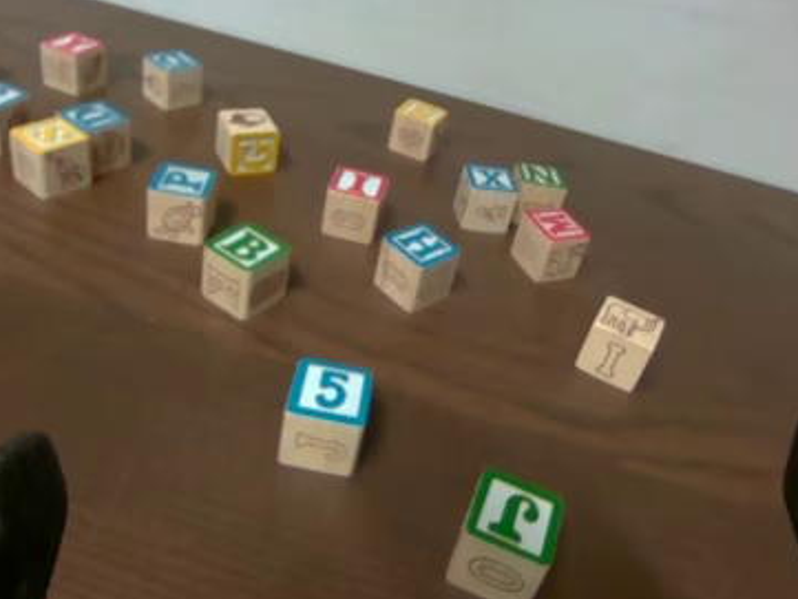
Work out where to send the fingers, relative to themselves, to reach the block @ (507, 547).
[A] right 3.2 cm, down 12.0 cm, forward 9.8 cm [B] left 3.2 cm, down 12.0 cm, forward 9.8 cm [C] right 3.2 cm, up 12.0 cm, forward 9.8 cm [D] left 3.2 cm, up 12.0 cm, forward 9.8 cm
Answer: A
